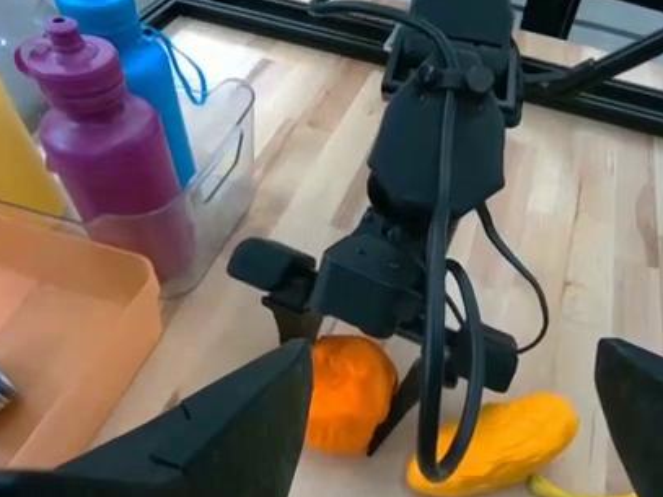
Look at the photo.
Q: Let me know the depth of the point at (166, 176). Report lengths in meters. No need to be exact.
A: 0.39
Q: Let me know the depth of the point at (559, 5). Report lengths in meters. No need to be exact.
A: 0.85
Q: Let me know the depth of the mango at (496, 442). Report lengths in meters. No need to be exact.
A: 0.31
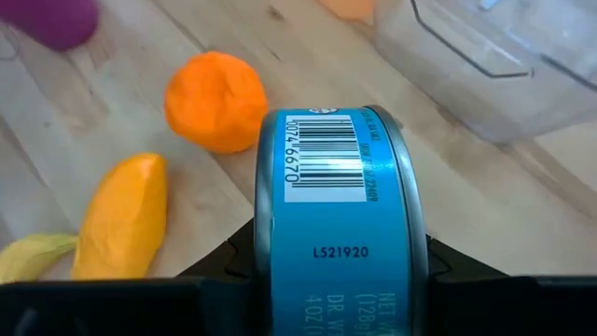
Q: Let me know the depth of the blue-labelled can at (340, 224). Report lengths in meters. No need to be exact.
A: 0.06
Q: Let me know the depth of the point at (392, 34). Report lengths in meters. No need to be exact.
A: 0.26
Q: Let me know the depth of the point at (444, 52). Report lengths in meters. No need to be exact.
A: 0.18
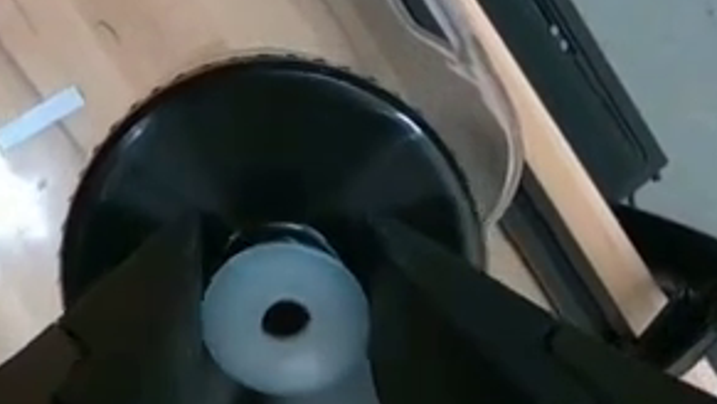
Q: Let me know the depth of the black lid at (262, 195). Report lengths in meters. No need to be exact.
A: 0.12
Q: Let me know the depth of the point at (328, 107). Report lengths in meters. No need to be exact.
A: 0.12
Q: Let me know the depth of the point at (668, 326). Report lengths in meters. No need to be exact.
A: 0.34
